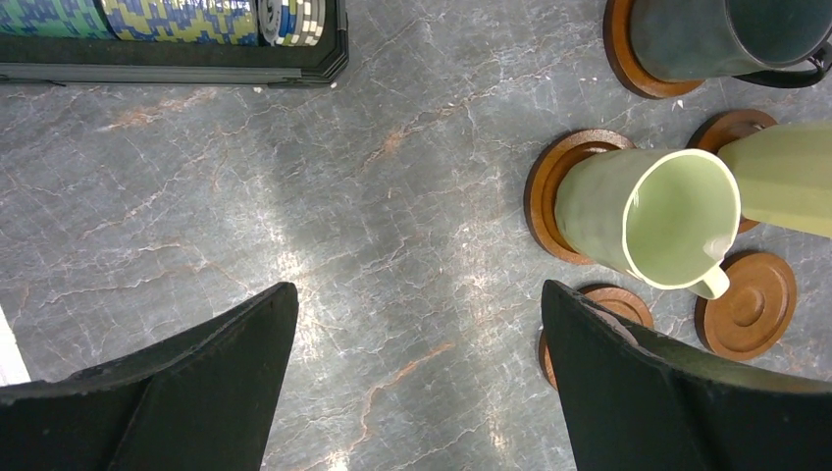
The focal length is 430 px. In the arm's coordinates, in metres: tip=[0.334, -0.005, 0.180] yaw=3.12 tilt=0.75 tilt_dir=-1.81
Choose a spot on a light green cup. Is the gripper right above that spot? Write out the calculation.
Light green cup: pixel (646, 201)
Spot straight below the gripper: (372, 226)
Error right in the picture ≈ 0.210 m
Error up in the picture ≈ 0.017 m
Picture right, in the arm's axes = (cos(yaw), sin(yaw)) = (cos(3.12), sin(3.12)) = (-1.000, 0.022)
Picture up, in the arm's axes = (-sin(yaw), cos(yaw)) = (-0.022, -1.000)
Move = error right × picture right + error up × picture up = 0.210 × (-1.000, 0.022) + 0.017 × (-0.022, -1.000) = (-0.210, -0.012) m
New position = tip + move = (0.334, -0.005) + (-0.210, -0.012) = (0.124, -0.017) m
Length of the move = √((-0.210)² + (-0.012)²) = 0.210 m
Lined up (within 0.02 m)? 0.210 ≥ 0.02, so no
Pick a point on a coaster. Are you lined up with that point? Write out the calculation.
Coaster: pixel (744, 319)
Spot straight below the gripper: (372, 226)
Error right in the picture ≈ 0.359 m
Error up in the picture ≈ -0.102 m
Picture right, in the arm's axes = (cos(yaw), sin(yaw)) = (cos(3.12), sin(3.12)) = (-1.000, 0.022)
Picture up, in the arm's axes = (-sin(yaw), cos(yaw)) = (-0.022, -1.000)
Move = error right × picture right + error up × picture up = 0.359 × (-1.000, 0.022) + (-0.102) × (-0.022, -1.000) = (-0.357, 0.110) m
New position = tip + move = (0.334, -0.005) + (-0.357, 0.110) = (-0.023, 0.105) m
Length of the move = √((-0.357)² + 0.110²) = 0.374 m
Lined up (within 0.02 m)? 0.374 ≥ 0.02, so no
